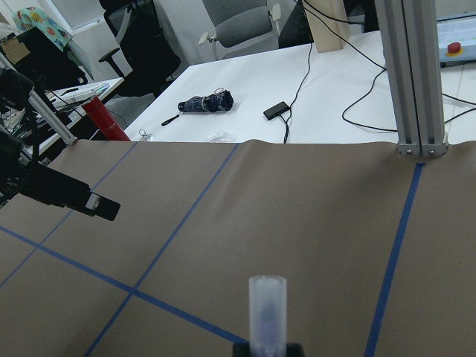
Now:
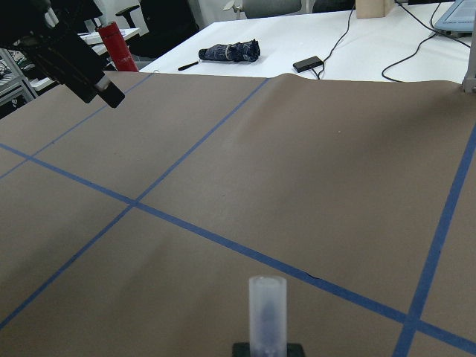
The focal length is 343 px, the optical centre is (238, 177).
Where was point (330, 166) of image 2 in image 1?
[293, 242]
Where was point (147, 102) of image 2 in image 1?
[135, 176]
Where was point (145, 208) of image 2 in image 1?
[143, 296]
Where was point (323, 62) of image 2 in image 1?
[290, 108]
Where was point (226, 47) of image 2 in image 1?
[201, 99]
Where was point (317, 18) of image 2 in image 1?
[282, 54]
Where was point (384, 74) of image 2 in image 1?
[344, 116]
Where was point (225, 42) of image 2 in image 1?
[201, 92]
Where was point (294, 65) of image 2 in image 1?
[265, 112]
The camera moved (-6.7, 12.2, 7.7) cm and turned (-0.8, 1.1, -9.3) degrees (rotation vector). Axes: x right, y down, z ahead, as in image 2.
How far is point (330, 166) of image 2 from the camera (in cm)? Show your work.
In image 1: (293, 242)
Lens distortion: small
Without the rotation = (293, 242) rotated by (0.8, -1.1, 9.3) degrees = (275, 244)
Disparity in y = 244 − 166 = 78 px
Pixels from centre = 244 − 177 = 67 px
Depth = (focal length × move down − pixels from centre × move ahead) / disparity = (343 × 12.2 − 67 × 7.7) / 78 = (4184.6 − 515.9) / 78 = 3668.7 / 78 = 47.0 cm
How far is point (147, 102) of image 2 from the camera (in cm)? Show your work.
In image 1: (135, 176)
Lens distortion: small
Without the rotation = (135, 176) rotated by (0.8, -1.1, 9.3) degrees = (130, 154)
Disparity in y = 154 − 102 = 52 px
Pixels from centre = 154 − 177 = -23 px
Depth = (focal length × move down − pixels from centre × move ahead) / disparity = (343 × 12.2 − (-23) × 7.7) / 52 = (4184.6 − (-177.1)) / 52 = 4361.7 / 52 = 83.9 cm
